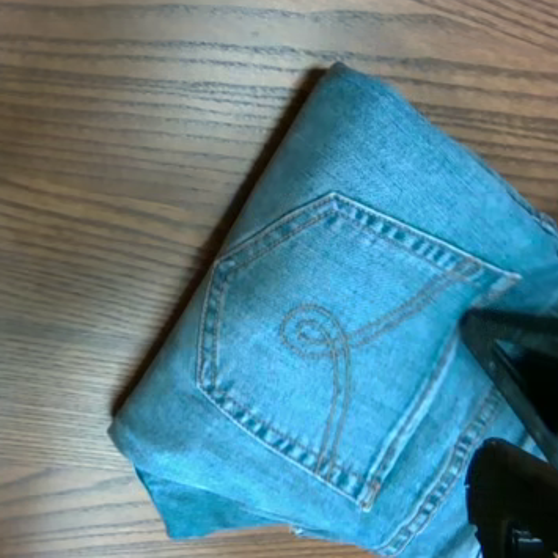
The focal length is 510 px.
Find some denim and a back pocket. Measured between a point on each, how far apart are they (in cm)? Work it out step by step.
Denim: pixel (312, 411), depth ≈ 24.9 cm
Back pocket: pixel (343, 293), depth ≈ 23.5 cm
Difference across the image ≈ 5.9 cm
Depth difference = 24.9 - 23.5 = 1.4 cm
Total distance = √(difference across the image² + depth difference²) = √(5.9² + 1.4²) = 6.1 cm
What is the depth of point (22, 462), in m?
0.289
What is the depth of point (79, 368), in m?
0.275
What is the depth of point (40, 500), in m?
0.300
